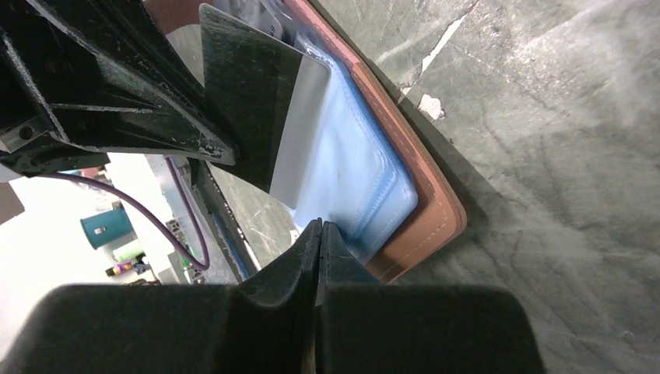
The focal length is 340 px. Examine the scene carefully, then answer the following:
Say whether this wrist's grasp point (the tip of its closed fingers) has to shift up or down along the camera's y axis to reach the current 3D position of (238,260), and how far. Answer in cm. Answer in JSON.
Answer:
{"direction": "down", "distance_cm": 6.4}

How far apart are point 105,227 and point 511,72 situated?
2.775 meters

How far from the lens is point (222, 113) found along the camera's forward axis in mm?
153

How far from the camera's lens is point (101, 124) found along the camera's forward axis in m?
0.163

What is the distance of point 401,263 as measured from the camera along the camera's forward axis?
0.116 metres

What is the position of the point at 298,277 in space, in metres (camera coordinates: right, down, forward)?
(-0.009, 0.023, 0.083)

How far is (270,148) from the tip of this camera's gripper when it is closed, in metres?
0.043

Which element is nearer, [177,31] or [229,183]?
[177,31]

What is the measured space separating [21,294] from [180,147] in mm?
2931

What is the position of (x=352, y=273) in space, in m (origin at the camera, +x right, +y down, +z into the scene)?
(0.004, 0.022, 0.087)

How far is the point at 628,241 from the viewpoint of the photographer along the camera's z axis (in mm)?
65

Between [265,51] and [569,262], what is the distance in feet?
0.369

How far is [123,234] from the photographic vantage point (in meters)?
2.382

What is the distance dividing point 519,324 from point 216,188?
33.4 centimetres

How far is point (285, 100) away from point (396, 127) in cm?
5.3

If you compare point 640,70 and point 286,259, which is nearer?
point 640,70

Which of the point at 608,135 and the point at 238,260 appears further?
the point at 238,260

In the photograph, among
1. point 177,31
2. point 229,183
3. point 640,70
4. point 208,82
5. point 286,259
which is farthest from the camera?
point 229,183

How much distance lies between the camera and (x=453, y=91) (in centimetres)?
8.4

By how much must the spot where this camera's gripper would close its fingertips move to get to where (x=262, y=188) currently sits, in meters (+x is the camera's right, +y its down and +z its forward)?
(-0.033, -0.017, 0.027)

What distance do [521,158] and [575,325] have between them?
0.043m

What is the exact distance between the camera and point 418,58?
0.089 metres

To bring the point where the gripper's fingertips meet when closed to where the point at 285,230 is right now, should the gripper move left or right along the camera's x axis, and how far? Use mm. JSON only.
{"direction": "left", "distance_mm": 27}

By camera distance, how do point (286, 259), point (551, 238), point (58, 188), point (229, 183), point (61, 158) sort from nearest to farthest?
point (551, 238) → point (286, 259) → point (229, 183) → point (61, 158) → point (58, 188)

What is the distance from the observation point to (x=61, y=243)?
2275 mm

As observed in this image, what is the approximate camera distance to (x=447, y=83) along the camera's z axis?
0.084 meters

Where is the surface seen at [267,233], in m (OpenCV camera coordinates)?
(-0.052, 0.036, 0.256)
